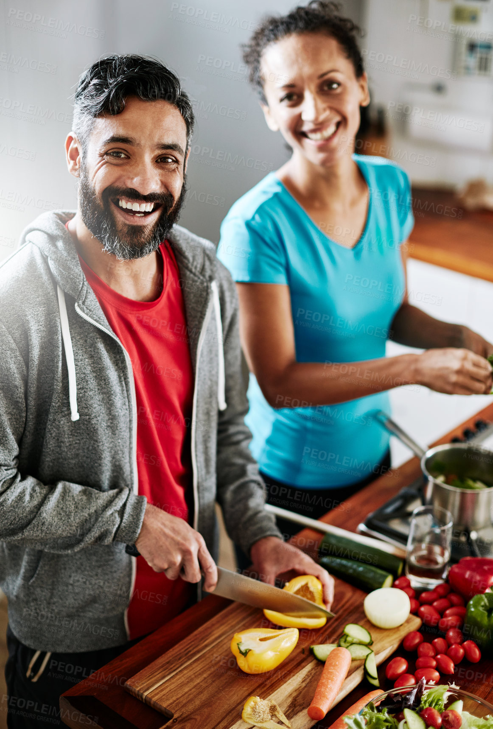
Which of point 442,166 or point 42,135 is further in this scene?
point 442,166

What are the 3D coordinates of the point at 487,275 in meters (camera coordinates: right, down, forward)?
(1.02, -0.38, 2.78)

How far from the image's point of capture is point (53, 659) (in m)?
1.16

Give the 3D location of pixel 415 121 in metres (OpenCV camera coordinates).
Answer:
(0.79, -1.15, 3.09)

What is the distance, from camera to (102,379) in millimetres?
1029

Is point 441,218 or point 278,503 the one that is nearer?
point 278,503

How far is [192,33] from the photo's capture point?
1.27 metres

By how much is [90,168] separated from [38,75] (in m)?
0.20

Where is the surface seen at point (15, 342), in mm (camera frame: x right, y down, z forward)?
(-330, -31, 938)

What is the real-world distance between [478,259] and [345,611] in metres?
2.08

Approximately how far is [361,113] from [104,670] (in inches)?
61.1

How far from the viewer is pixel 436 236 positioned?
3.06 metres

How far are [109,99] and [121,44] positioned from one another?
0.22 m

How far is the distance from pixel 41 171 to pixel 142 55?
242mm

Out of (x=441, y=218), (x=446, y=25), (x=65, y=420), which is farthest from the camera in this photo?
(x=441, y=218)

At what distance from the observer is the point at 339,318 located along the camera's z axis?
4.83ft

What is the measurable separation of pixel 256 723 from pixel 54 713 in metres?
0.46

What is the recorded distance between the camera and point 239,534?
4.24ft

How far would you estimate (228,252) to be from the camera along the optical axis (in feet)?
4.51

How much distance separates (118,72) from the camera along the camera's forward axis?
0.96 m

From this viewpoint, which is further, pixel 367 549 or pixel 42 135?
pixel 367 549

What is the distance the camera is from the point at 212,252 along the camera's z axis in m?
1.23

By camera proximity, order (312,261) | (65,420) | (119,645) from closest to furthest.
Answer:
(65,420) < (119,645) < (312,261)
